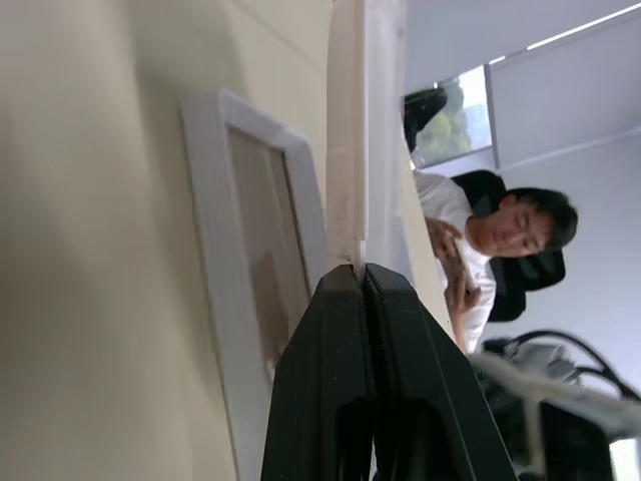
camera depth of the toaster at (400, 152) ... Not visible.
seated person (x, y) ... (490, 251)
